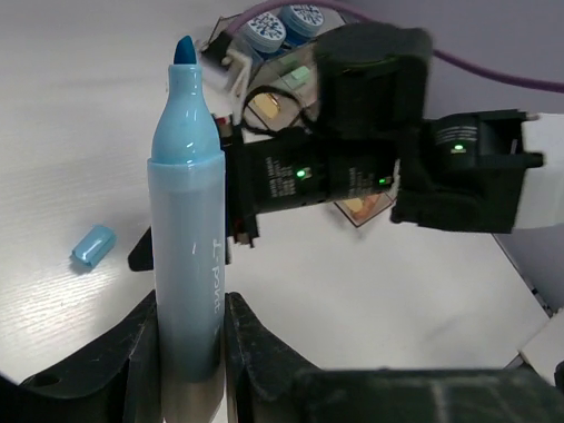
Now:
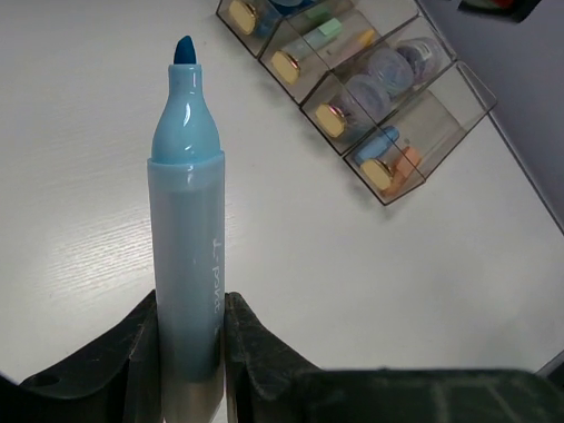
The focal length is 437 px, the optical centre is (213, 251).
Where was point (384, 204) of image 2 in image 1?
[356, 226]
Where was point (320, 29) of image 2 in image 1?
[293, 74]
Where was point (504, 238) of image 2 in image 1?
[458, 258]
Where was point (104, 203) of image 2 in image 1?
[108, 217]
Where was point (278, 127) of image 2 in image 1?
hidden
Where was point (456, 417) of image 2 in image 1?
on the gripper
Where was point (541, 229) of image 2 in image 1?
[487, 251]
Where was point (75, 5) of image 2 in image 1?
[77, 42]
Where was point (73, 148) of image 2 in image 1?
[79, 167]
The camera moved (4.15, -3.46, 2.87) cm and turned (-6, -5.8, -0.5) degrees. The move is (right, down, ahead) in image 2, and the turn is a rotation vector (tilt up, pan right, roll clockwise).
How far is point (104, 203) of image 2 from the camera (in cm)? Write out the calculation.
In image 1: (108, 217)
Lens distortion: small
Without the rotation = (108, 217) rotated by (6, 5.8, 0.5) degrees = (153, 171)
Disparity in x = 153 − 104 = 49 px
Pixels from centre = 153 − 213 = -60 px
Depth = (focal length × move right − pixels from centre × move ahead) / disparity = (437 × 4.15 − (-60) × 2.87) / 49 = (1813.55 − (-172.2)) / 49 = 1985.75 / 49 = 40.5 cm
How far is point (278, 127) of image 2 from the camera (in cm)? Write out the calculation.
In image 1: hidden, so can't triangulate
Depth ≈ 49.8 cm
